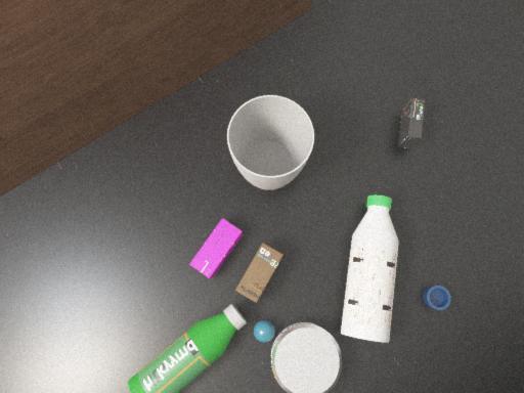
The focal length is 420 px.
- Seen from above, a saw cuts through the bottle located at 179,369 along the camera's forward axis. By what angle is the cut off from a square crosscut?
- Around 40 deg.
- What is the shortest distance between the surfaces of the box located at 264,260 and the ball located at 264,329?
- Around 2.3 cm.
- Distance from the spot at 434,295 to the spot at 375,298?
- Around 10.7 cm.
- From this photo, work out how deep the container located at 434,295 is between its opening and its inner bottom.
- Around 1.2 cm.
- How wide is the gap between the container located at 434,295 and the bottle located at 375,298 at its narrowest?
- Around 4.9 cm.
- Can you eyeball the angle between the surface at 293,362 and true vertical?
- Around 90 deg.
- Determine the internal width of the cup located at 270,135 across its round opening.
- Around 9.4 cm.
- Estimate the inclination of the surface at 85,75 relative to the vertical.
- Around 0 deg.
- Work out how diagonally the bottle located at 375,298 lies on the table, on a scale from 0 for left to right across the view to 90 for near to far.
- Around 81 deg.
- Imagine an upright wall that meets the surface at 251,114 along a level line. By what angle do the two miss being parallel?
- Around 4 deg.
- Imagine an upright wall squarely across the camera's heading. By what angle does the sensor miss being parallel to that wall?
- Around 78 deg.
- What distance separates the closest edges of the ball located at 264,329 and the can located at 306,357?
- Around 0.5 cm.
